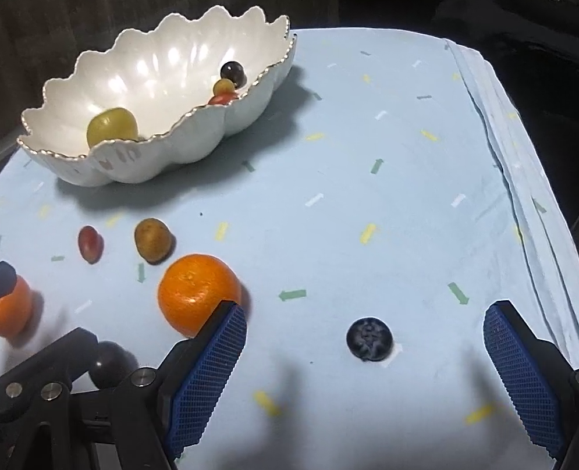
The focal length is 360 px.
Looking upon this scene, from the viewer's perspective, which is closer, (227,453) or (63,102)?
(227,453)

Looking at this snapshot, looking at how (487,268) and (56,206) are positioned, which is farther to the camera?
(56,206)

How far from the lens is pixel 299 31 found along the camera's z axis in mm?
441

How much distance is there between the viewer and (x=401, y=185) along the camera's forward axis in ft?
0.769

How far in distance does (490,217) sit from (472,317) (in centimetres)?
7.4

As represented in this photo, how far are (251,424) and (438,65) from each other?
1.213 feet

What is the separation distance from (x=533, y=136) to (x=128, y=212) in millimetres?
484

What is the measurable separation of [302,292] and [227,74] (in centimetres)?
24.7

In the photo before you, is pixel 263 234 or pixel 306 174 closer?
pixel 263 234

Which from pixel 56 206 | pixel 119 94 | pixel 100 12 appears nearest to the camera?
pixel 56 206

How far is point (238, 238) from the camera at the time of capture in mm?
229

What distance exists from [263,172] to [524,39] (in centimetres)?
36.3

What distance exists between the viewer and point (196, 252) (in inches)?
8.94

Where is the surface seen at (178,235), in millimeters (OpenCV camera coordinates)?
(-76, 2, 238)

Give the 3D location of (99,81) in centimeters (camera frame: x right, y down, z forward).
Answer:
(-23.7, -17.2, 36.0)

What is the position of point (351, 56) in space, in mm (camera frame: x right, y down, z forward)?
(65, -206, 376)

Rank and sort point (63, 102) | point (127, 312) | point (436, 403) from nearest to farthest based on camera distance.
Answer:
point (436, 403) < point (127, 312) < point (63, 102)

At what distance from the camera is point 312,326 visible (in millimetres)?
182

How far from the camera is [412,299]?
0.593 ft

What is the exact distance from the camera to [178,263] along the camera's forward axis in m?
0.183

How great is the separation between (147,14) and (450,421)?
27.09 inches

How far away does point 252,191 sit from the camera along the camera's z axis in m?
0.254

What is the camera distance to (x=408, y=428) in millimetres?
139
